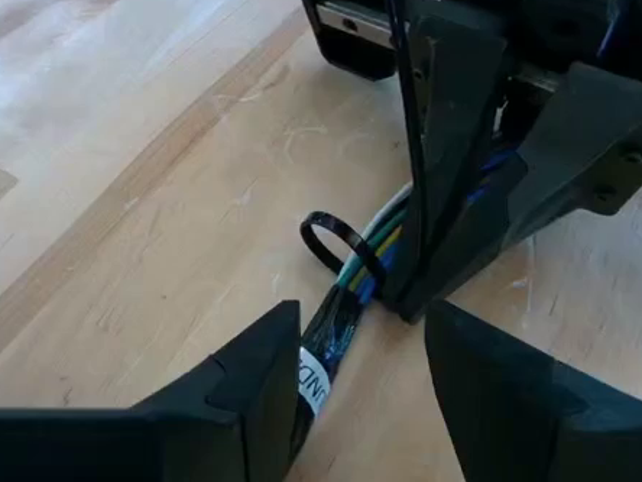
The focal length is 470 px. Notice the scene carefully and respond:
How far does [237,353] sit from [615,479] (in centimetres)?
5.3

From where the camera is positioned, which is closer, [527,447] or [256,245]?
[527,447]

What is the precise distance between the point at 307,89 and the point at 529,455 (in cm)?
17.1

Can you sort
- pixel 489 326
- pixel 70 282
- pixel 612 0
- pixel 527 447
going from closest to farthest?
pixel 527 447 → pixel 489 326 → pixel 612 0 → pixel 70 282

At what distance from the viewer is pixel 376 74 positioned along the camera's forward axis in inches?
7.87

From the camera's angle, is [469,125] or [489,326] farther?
[469,125]

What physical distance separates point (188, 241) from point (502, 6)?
12.6 centimetres

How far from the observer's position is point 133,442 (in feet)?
0.117

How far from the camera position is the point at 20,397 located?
134 millimetres

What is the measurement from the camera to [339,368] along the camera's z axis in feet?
0.460

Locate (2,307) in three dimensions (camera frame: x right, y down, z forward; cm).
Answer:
(-10.3, 2.2, 14.7)

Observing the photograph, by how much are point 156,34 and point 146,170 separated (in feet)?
0.264

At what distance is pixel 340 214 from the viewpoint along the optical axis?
17.0cm

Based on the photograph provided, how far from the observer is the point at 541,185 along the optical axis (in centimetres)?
13.0

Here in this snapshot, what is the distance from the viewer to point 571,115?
0.418 ft

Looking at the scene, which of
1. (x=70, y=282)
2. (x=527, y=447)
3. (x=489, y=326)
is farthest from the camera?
(x=70, y=282)

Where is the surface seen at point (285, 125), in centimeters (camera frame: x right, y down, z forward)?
(-1.5, -4.7, 19.1)

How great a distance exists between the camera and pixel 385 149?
0.609ft

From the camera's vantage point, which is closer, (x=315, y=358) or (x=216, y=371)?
(x=216, y=371)

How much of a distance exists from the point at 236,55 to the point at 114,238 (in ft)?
0.333

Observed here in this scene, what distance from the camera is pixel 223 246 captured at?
0.161 metres

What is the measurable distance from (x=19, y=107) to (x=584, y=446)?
0.730 feet

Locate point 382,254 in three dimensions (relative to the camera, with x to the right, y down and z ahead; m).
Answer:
(0.020, 0.004, 0.158)
